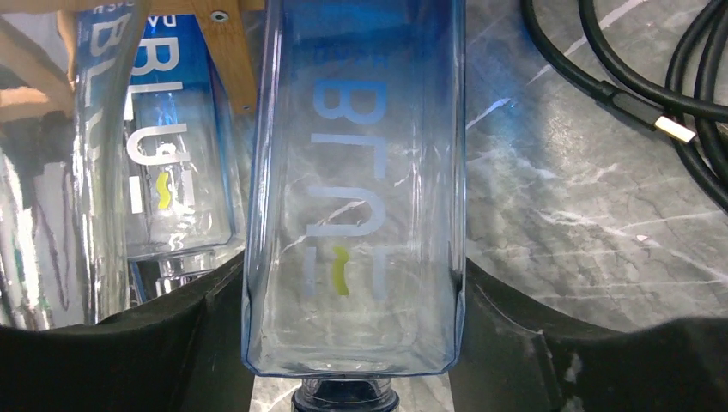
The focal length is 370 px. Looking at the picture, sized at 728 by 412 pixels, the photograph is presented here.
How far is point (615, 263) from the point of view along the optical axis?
156mm

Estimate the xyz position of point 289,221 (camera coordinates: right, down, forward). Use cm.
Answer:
(-2.3, 0.5, 10.5)

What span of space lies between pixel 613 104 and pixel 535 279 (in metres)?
0.08

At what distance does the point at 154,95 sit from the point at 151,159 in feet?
0.11

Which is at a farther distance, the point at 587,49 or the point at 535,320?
the point at 587,49

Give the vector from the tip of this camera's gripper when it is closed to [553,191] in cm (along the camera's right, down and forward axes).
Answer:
(8.9, -2.4, 2.1)

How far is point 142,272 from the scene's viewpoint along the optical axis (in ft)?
0.65

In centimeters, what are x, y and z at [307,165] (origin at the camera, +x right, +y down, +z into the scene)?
(-1.8, -1.1, 10.8)

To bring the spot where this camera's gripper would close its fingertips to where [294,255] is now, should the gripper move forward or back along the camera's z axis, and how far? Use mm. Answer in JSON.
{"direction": "back", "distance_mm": 46}

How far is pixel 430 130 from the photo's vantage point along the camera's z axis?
11.1cm

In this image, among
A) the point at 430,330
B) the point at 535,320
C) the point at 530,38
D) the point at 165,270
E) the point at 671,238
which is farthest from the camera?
the point at 165,270

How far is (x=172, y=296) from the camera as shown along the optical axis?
91mm

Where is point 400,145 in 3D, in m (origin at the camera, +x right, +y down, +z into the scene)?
(0.009, -0.017, 0.111)

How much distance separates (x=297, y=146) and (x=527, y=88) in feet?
0.40

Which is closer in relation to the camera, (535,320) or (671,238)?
(535,320)

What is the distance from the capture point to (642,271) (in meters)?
0.15

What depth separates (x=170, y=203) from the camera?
0.19m

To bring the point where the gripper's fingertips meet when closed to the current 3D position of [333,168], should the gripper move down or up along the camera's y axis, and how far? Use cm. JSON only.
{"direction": "up", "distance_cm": 2.9}

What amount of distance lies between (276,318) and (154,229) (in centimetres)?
12.5

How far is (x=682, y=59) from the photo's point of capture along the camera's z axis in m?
0.14

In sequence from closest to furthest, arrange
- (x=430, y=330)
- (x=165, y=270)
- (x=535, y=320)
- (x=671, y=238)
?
(x=535, y=320) < (x=430, y=330) < (x=671, y=238) < (x=165, y=270)

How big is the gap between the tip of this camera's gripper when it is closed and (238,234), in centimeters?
8.4

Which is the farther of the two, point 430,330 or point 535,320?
point 430,330

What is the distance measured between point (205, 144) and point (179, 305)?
0.13 meters

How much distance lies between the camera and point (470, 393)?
0.318ft

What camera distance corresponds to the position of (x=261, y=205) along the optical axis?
0.343 ft

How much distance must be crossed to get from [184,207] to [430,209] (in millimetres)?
141
